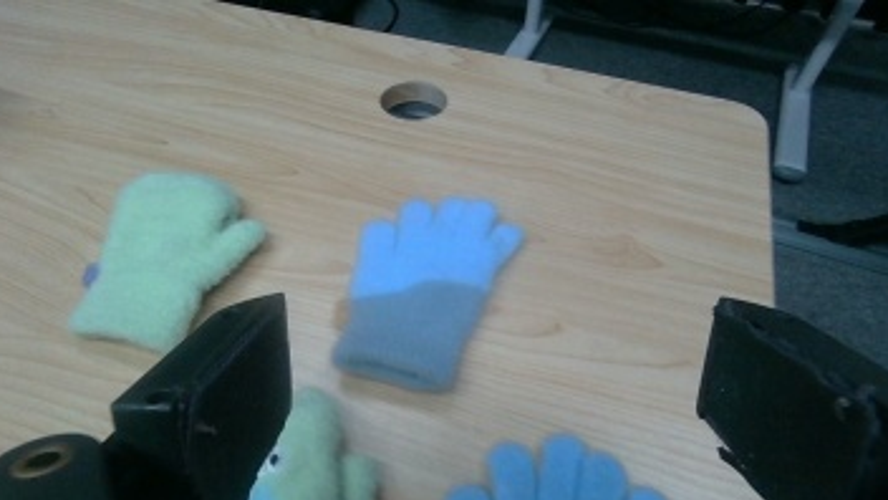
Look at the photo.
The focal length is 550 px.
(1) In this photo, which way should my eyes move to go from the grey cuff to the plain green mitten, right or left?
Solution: left
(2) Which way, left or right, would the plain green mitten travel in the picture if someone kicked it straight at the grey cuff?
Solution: right
